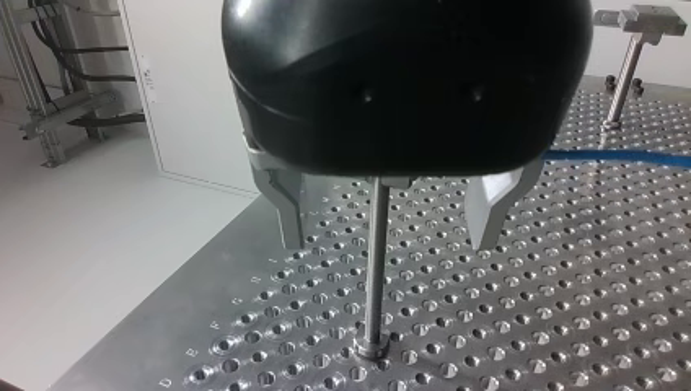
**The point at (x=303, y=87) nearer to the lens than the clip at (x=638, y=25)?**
yes

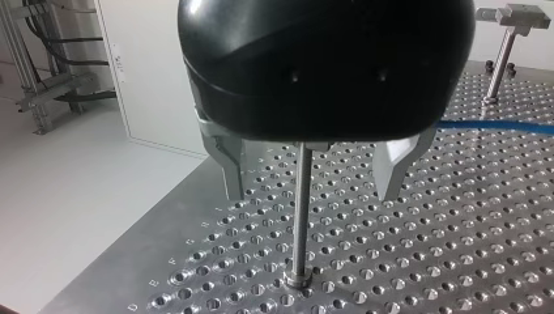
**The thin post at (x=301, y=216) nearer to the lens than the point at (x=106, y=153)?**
yes

